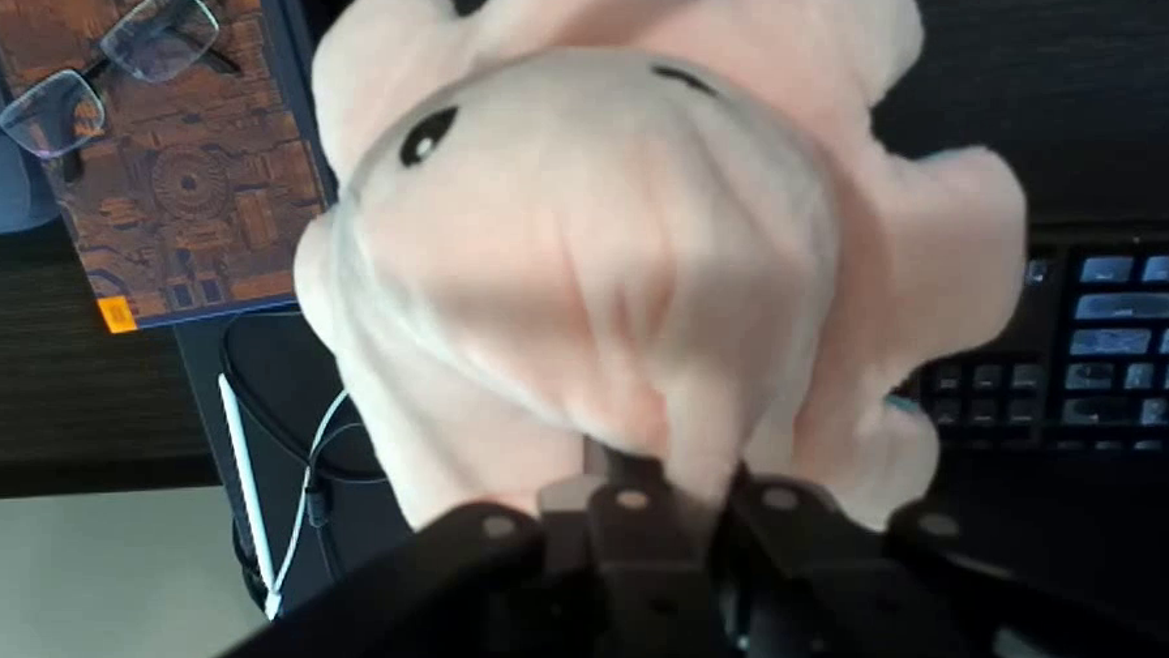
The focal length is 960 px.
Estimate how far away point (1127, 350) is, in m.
0.484
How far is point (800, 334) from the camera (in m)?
0.152
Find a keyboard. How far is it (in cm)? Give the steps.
Location: (1148, 358)
Endpoints: (1107, 243), (1107, 449)
Apparent span = 449 − 243 = 206 px
True span ≈ 10.8 cm
Depth = focal length × true span ÷ apparent span = 960 × 10.8 ÷ 206 = 50.3 cm
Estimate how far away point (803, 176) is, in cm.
15.2
